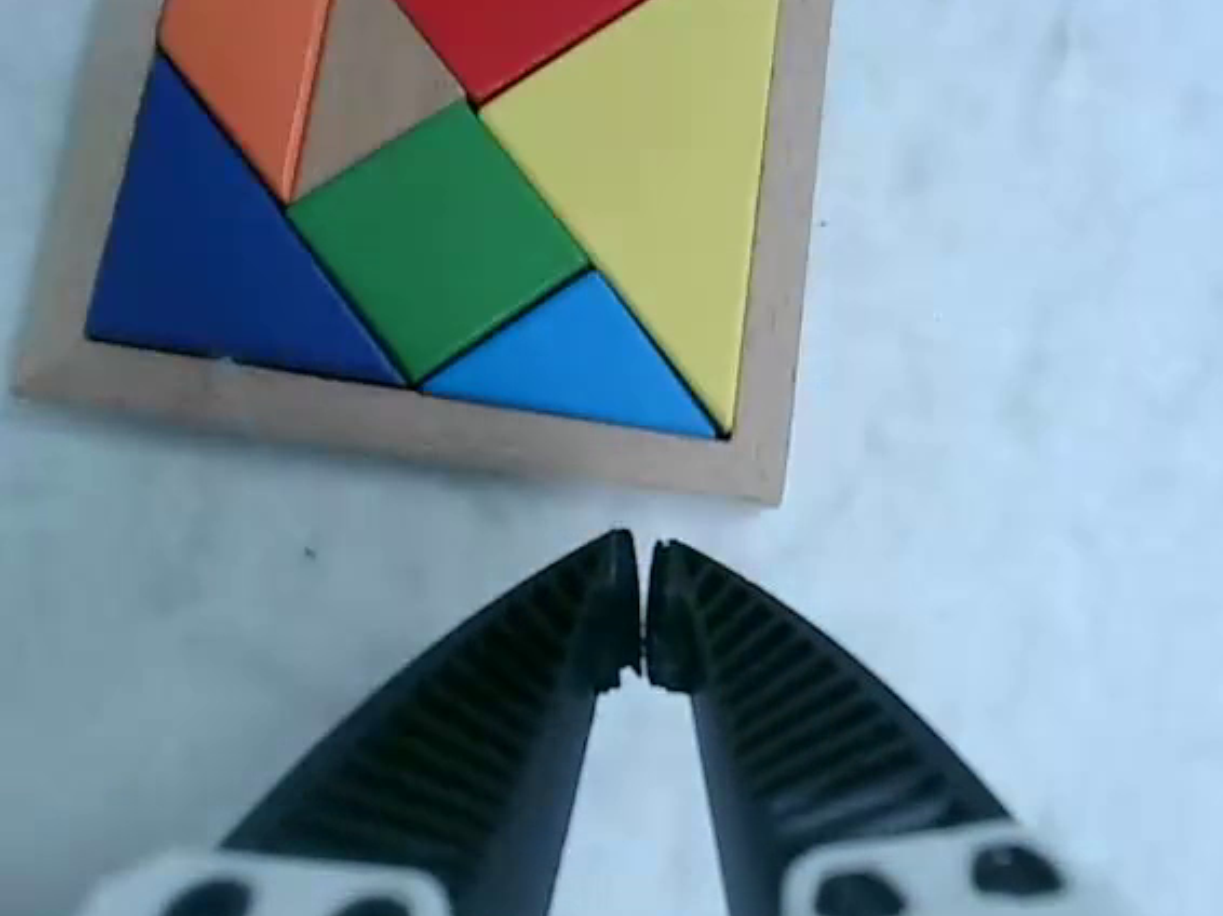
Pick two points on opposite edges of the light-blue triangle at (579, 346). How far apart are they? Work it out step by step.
Actual size ~ 2.5 cm
Endpoints: (568, 415), (592, 272)
Size in the image = sqrt((592 - 568)**2 + (415 - 272)**2) = 145 px
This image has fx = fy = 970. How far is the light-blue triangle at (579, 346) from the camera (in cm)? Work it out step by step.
Depth = focal length * actual size / size in the image = 970 * 2.5 / 145 = 16.7 cm
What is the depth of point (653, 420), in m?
0.160
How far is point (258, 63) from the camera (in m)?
0.164
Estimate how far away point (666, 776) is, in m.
0.157
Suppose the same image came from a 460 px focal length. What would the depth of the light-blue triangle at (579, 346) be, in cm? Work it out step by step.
Depth = focal length * actual size / size in the image = 460 * 2.5 / 145 = 7.9 cm
